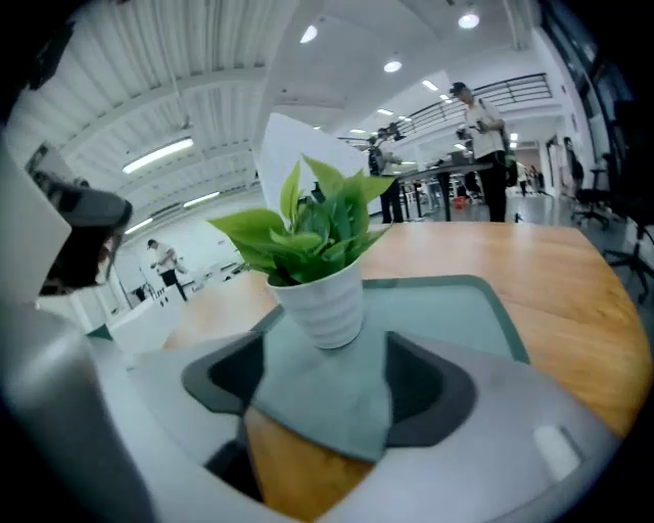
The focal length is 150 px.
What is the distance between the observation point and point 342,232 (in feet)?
0.525

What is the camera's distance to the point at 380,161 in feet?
6.976

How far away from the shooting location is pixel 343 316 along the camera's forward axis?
0.167m

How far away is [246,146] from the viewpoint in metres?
2.681

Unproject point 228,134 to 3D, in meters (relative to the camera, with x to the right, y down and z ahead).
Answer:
(-1.859, -2.377, 2.142)

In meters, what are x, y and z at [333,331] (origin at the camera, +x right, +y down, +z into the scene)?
(0.008, 0.084, 0.171)

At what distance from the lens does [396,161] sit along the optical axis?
2114mm

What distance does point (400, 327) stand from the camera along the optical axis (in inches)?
7.32

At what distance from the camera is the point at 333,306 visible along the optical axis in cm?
15.7

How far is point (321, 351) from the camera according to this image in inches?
7.35

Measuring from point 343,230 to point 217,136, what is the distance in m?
3.571

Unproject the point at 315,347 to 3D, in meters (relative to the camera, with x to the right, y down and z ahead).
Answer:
(-0.016, 0.121, 0.196)

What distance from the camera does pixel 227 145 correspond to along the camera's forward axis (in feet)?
8.117
